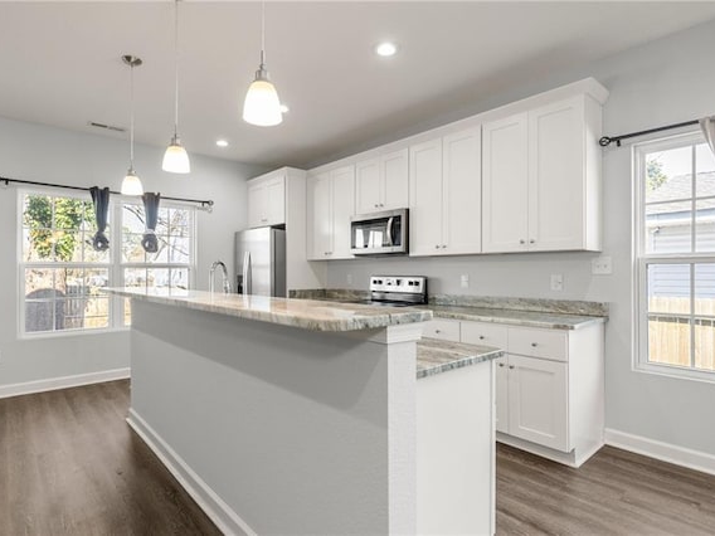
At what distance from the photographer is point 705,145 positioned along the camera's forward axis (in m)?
2.57

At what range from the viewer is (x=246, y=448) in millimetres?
1793

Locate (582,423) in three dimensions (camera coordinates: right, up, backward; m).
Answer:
(1.42, -0.99, -2.64)

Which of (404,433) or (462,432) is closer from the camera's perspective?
(404,433)

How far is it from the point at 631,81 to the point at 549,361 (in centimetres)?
197

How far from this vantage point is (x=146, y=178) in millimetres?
4705

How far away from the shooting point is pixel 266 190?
204 inches

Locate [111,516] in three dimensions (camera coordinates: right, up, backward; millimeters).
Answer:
(-1211, -1223, -1983)

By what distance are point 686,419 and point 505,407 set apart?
104 cm

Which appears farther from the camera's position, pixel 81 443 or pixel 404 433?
pixel 81 443

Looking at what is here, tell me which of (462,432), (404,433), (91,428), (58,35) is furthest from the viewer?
(91,428)

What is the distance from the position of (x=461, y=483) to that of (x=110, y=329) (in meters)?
4.32

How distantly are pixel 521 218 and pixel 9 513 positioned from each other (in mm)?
3496

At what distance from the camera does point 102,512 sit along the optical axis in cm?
201

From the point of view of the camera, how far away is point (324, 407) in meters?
1.38

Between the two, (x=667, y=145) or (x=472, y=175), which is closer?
(x=667, y=145)

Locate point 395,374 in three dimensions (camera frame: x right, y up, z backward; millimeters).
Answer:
(109, -306, -1180)

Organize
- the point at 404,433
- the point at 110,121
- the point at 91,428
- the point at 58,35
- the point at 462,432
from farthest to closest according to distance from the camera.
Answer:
1. the point at 110,121
2. the point at 91,428
3. the point at 58,35
4. the point at 462,432
5. the point at 404,433

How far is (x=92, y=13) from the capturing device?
2314mm

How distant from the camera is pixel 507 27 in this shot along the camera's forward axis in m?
2.51

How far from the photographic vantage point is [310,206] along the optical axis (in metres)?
4.99

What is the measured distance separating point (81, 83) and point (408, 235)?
9.75 ft

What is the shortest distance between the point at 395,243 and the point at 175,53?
2.32 m
